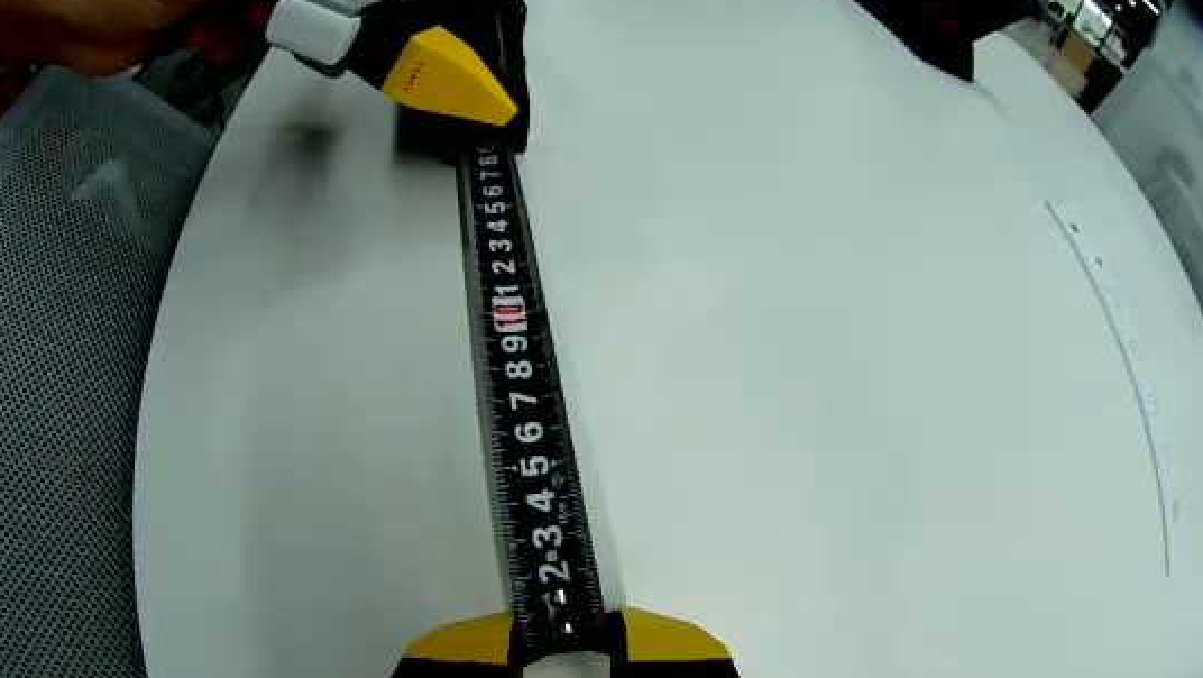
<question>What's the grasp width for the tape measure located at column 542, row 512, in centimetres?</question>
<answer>2.2 cm</answer>
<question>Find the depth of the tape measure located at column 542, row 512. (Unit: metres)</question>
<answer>0.115 m</answer>
